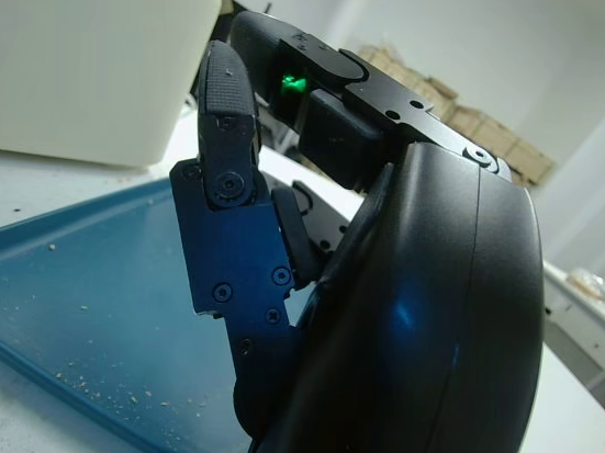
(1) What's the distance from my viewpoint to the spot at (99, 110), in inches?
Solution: 9.3 inches
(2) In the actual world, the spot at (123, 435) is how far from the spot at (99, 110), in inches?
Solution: 8.3 inches
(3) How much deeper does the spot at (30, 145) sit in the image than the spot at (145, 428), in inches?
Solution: 3.6 inches
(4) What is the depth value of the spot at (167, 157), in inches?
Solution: 13.7 inches
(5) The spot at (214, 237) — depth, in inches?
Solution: 2.9 inches
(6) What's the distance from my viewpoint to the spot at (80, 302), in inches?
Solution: 6.1 inches
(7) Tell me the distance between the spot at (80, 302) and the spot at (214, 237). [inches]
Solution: 4.7 inches
